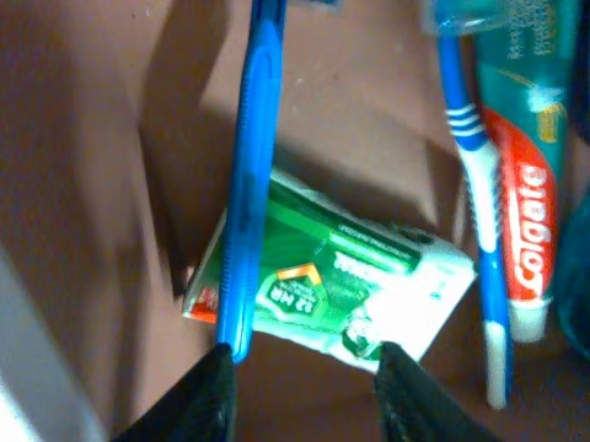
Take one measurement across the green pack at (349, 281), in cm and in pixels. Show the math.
Physical size: about 4.7 cm
Endpoints: (320, 351), (374, 223)
Size in the image = sqrt((374 - 320)^2 + (351 - 223)^2) = 139 px
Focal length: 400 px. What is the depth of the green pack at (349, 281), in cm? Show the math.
Depth = focal length * physical size / size in the image = 400 * 4.7 / 139 = 13.5 cm
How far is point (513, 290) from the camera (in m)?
0.149
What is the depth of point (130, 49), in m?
0.119
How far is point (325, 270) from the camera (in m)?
0.123
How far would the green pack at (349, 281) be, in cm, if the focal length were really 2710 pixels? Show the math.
Depth = focal length * physical size / size in the image = 2710 * 4.7 / 139 = 91.6 cm
